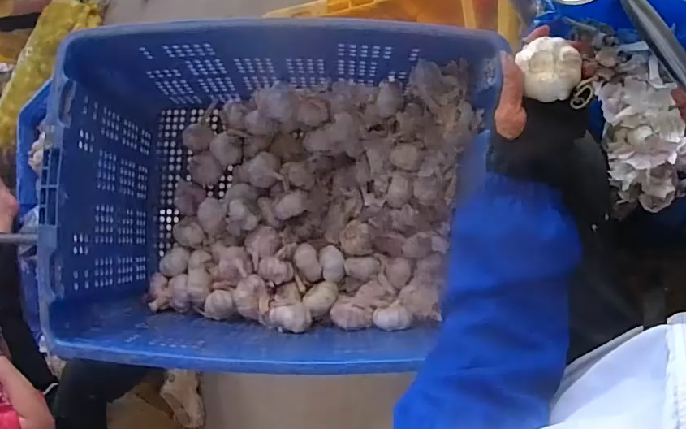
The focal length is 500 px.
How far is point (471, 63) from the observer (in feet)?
1.96

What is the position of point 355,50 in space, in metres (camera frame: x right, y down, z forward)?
(0.008, -0.208, 0.617)

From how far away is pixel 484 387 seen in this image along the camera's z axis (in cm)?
33.9

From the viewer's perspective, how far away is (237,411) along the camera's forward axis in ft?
4.26

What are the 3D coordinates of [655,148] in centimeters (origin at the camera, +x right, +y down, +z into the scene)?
(32.7, -7.3, 44.9)

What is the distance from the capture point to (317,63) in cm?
67.0

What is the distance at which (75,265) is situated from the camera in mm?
578

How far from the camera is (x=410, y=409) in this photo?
356mm

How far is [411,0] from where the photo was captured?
73.8 centimetres

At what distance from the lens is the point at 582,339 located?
440 millimetres

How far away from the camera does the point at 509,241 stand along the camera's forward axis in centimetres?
37.4
